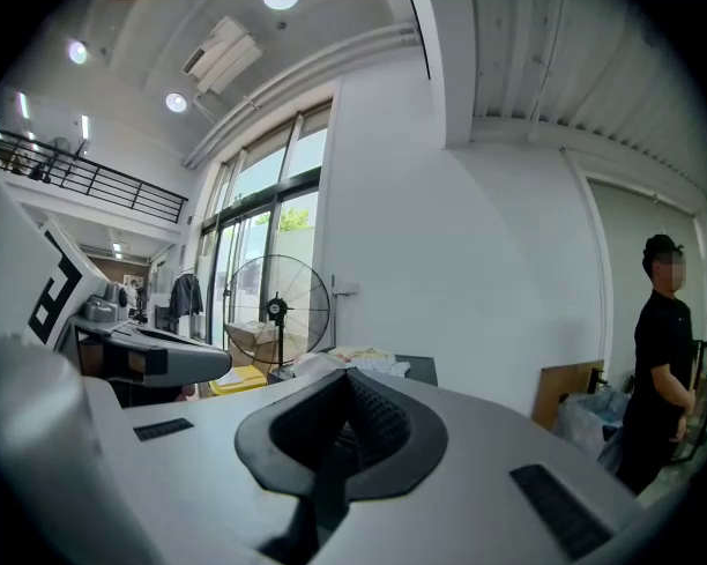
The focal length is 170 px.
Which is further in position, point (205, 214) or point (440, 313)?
point (205, 214)

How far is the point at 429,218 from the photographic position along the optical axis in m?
1.102

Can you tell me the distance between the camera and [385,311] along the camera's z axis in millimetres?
1160

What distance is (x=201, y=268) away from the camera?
2.787 m

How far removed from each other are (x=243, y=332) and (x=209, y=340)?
1.817 metres

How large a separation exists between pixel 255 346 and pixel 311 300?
0.629m

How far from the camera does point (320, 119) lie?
6.782 feet

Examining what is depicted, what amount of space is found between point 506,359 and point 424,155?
156.7 centimetres

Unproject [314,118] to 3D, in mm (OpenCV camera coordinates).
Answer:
(-612, -2599, 2125)

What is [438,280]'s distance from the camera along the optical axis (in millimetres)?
1050

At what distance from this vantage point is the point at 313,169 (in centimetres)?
181.5

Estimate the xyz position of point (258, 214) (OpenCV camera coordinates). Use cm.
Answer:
(-137.8, -98.4, 225.3)

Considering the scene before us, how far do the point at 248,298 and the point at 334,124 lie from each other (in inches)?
93.06

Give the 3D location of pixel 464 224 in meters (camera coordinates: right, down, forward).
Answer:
(0.735, -0.379, 1.009)

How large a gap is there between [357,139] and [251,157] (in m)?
2.583

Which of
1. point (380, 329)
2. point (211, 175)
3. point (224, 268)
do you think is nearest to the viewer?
point (380, 329)

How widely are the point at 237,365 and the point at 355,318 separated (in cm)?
122.2

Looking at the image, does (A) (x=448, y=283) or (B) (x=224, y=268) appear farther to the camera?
(B) (x=224, y=268)

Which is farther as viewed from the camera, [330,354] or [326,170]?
[326,170]

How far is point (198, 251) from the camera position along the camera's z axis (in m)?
2.921

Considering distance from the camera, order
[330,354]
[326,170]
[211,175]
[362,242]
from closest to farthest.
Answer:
[330,354], [362,242], [326,170], [211,175]

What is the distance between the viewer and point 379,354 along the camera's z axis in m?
0.772

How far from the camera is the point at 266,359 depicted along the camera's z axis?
54.15 inches
